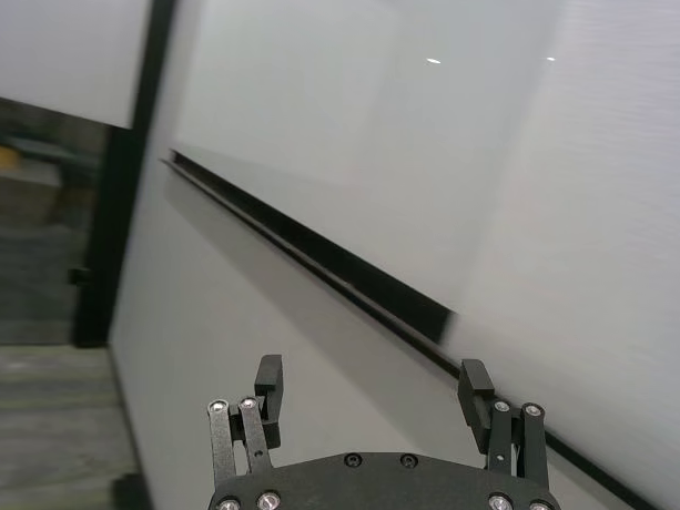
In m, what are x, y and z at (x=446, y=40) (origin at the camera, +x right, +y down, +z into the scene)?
(0.104, -0.210, 0.425)

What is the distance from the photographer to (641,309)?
342 mm

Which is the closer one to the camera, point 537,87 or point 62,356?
point 537,87

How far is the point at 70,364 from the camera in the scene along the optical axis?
6.336 ft

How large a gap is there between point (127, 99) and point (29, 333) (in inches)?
53.03

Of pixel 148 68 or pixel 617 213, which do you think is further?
pixel 148 68

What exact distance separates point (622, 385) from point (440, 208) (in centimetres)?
21.3

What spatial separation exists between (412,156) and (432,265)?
0.372 ft

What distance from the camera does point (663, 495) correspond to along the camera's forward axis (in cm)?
34.2

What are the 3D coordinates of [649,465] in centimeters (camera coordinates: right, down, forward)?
(24.8, 16.8, 34.5)

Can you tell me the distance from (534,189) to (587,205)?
4.4 cm

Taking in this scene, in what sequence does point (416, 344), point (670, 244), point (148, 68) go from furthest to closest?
point (148, 68), point (416, 344), point (670, 244)

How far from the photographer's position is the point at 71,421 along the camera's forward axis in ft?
5.254

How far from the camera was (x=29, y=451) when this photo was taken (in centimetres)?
142.4

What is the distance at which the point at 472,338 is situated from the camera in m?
0.410

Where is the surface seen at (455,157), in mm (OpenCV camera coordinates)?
(109, -91, 411)

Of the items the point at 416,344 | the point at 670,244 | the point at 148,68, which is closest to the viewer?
the point at 670,244

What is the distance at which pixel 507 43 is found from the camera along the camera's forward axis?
1.242ft

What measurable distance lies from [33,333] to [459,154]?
2.302 metres

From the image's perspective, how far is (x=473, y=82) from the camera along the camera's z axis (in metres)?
0.399

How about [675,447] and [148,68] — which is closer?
[675,447]

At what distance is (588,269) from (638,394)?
0.347ft

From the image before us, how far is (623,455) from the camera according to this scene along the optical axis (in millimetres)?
353
